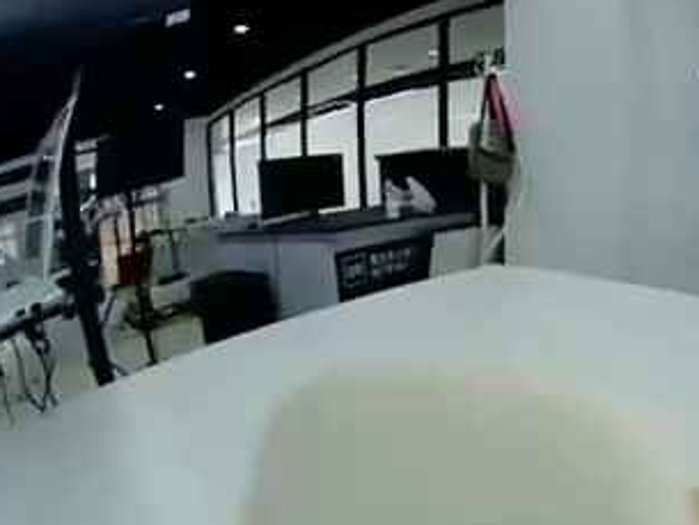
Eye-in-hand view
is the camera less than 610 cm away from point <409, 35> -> Yes.
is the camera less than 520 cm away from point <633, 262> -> Yes.
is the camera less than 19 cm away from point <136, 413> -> No.
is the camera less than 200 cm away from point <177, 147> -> No.
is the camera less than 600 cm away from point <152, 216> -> Yes.
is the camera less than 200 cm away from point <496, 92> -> No.
